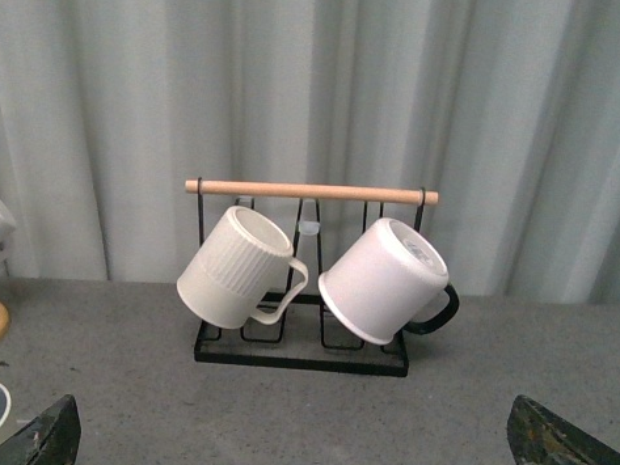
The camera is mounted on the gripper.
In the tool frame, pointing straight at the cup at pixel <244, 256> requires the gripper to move down.
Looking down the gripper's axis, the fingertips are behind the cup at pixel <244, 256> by 35cm.
